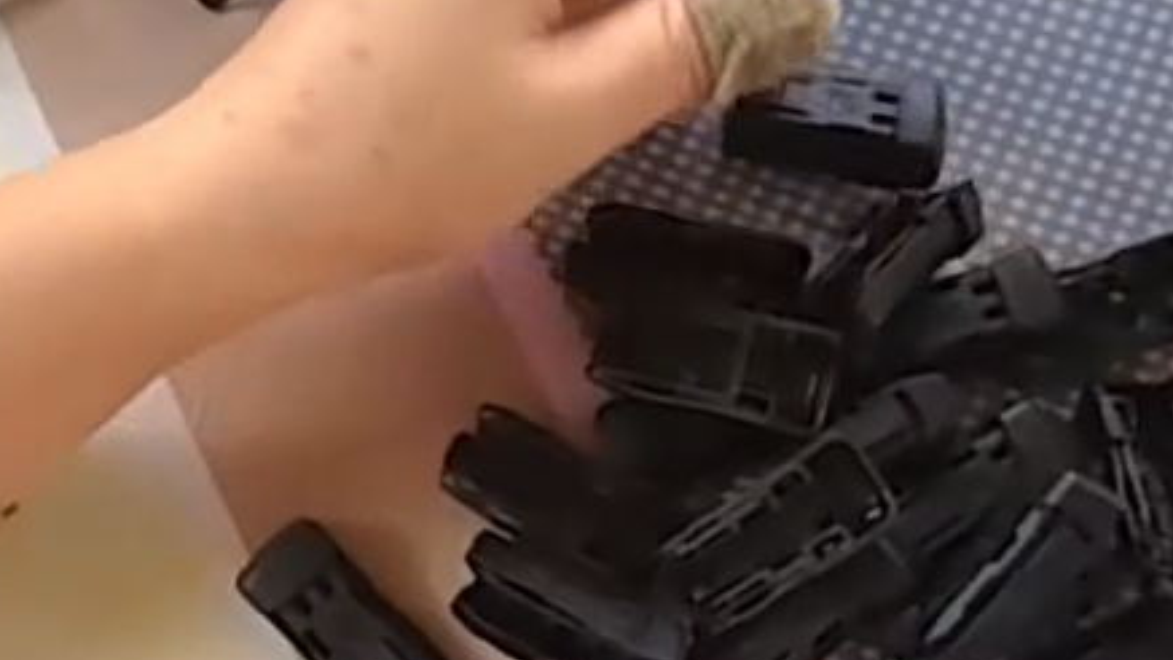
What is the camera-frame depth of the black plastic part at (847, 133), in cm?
34.7
